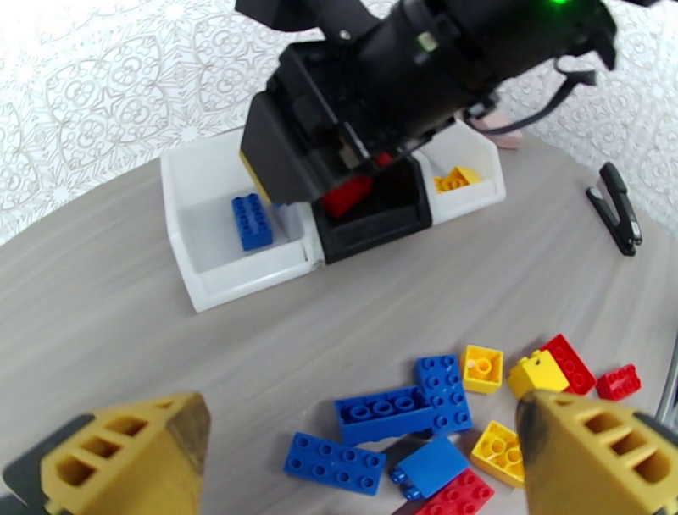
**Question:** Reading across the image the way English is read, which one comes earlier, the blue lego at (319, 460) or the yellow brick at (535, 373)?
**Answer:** the blue lego

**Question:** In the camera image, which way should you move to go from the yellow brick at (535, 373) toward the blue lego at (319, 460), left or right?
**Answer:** left

